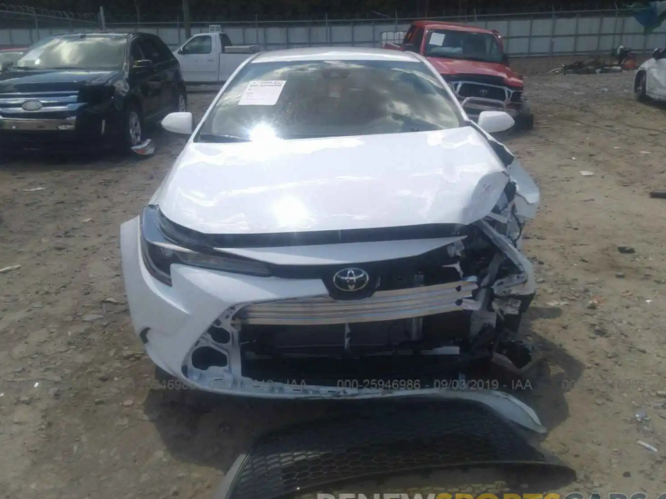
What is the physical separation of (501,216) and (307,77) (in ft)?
6.28

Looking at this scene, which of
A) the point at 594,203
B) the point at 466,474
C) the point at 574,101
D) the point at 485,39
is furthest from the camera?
the point at 574,101

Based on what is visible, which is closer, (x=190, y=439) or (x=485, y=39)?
(x=190, y=439)

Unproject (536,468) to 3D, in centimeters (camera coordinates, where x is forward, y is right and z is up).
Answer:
(282, 82, -88)

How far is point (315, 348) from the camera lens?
2.92 meters

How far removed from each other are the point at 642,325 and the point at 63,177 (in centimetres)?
657

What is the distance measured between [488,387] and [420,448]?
0.60 meters

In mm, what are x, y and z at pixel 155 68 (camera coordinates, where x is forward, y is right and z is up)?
(10059, -2619, 2668)

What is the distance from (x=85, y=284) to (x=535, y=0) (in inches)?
1877

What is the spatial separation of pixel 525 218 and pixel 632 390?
1006mm

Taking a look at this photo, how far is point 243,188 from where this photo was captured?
3.19 meters

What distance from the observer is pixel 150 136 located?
33.9 feet

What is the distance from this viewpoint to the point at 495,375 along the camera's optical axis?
3.42 m

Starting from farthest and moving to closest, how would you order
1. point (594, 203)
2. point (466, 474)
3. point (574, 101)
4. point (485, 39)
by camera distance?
1. point (574, 101)
2. point (485, 39)
3. point (594, 203)
4. point (466, 474)

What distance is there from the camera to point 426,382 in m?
2.96

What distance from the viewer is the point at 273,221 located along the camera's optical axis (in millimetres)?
2861

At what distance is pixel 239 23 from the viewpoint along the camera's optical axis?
31.0 m

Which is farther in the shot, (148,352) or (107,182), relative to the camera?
(107,182)

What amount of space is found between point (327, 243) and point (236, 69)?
8.00 ft

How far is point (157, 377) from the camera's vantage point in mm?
3570

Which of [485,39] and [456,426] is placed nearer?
[456,426]

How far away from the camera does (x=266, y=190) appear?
314cm

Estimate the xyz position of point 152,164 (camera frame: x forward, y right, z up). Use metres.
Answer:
(8.80, -2.32, 1.09)
